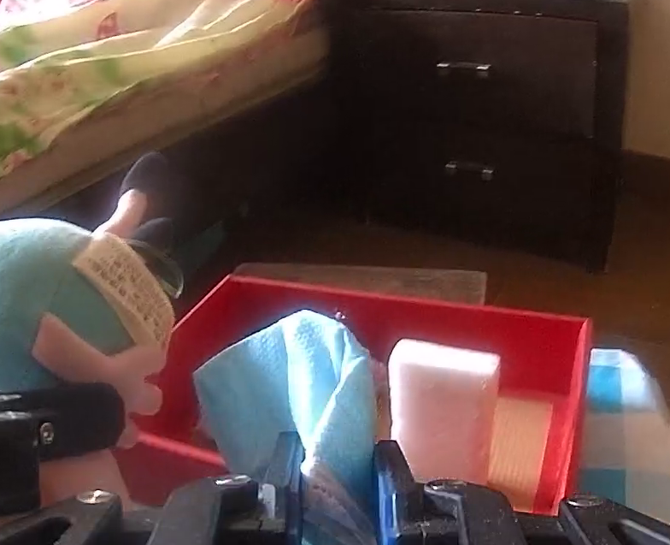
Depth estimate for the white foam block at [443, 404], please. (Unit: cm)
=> 34.1 centimetres.
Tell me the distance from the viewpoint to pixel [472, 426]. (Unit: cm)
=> 33.9 centimetres.
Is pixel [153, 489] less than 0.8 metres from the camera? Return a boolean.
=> True
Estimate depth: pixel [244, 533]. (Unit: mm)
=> 87 millimetres.
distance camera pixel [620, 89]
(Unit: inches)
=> 36.0 inches.
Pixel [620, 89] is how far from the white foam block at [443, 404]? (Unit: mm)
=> 786 millimetres.
